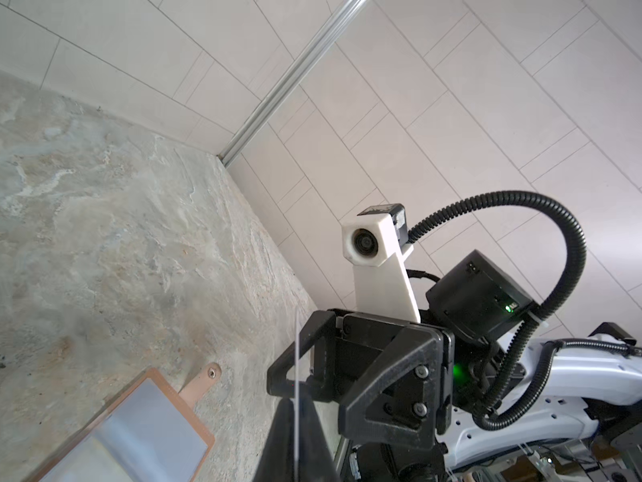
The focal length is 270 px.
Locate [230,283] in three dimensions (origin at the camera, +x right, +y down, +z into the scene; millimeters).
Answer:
(-171, 75, 484)

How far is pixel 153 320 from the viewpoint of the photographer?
1.030 feet

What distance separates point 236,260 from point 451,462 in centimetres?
46.9

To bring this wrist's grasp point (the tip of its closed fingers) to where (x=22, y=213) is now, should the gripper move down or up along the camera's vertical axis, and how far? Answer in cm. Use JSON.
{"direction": "up", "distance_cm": 8.5}

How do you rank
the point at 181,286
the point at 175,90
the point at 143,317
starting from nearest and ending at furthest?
the point at 143,317, the point at 181,286, the point at 175,90

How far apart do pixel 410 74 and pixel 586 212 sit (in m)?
0.48

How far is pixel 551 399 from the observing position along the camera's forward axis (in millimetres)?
362

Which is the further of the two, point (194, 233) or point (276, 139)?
point (276, 139)

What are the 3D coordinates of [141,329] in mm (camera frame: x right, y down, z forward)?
(-214, 99, 295)

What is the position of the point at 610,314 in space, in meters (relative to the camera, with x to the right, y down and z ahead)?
(0.607, 0.147, 0.629)

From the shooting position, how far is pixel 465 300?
0.23m

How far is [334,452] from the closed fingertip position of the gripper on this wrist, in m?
0.44

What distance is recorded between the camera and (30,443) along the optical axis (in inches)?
6.76

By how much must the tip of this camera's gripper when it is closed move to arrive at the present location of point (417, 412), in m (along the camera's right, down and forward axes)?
(0.067, 0.040, 0.072)

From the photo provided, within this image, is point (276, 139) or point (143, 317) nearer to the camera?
point (143, 317)

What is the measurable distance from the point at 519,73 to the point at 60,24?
2.840 ft

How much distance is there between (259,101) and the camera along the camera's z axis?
0.79 m

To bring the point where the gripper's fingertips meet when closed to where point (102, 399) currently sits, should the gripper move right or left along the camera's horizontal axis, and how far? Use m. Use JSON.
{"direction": "left", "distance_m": 0.195}

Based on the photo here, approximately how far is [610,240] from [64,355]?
93.2 cm

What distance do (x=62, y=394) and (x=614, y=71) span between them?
100.1cm

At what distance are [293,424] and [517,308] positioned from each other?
21.1cm

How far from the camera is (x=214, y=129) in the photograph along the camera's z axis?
75.3 cm

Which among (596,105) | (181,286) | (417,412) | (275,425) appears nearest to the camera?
(275,425)

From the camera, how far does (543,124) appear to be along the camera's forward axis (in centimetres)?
65.0

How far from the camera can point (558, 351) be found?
1.046 ft

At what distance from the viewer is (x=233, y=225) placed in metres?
0.63

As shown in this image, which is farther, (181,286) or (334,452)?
(334,452)
